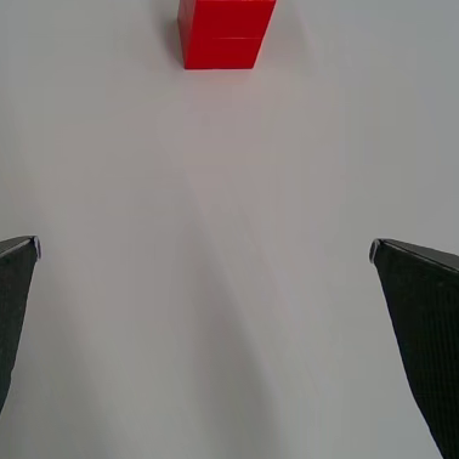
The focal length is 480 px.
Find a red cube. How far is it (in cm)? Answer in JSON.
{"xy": [226, 4], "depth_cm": 17.4}
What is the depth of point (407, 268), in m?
0.086
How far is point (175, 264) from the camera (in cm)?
16.0
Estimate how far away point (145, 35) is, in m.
0.211
